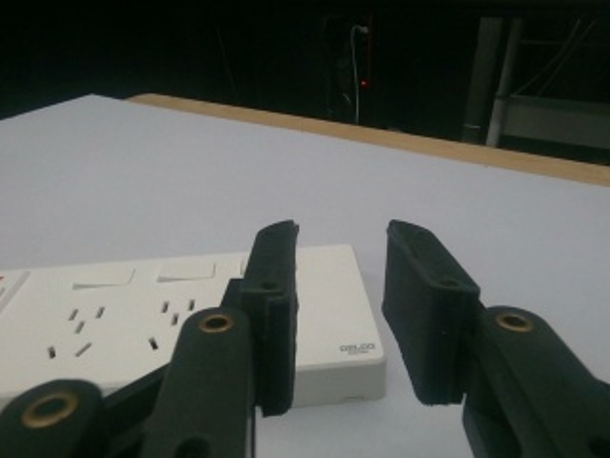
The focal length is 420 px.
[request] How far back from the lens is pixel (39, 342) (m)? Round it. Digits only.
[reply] 0.18
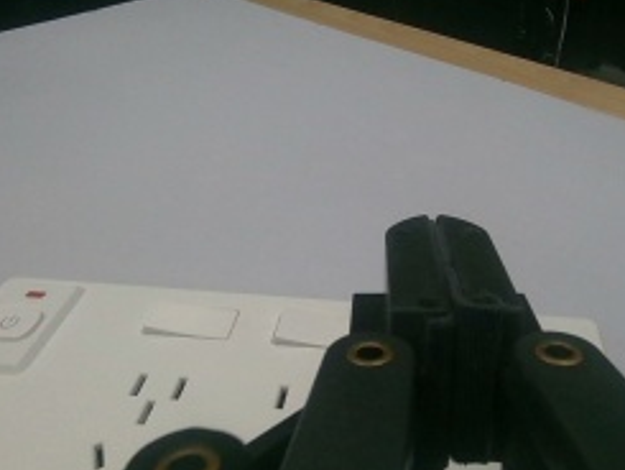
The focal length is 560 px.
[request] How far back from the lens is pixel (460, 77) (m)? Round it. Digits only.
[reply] 0.40
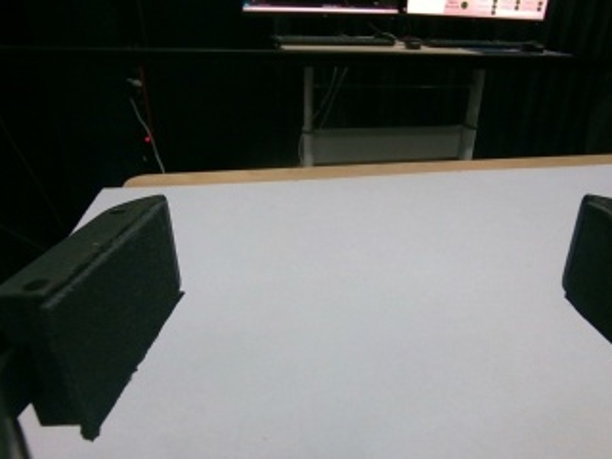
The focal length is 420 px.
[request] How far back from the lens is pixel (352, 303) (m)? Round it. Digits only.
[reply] 0.27
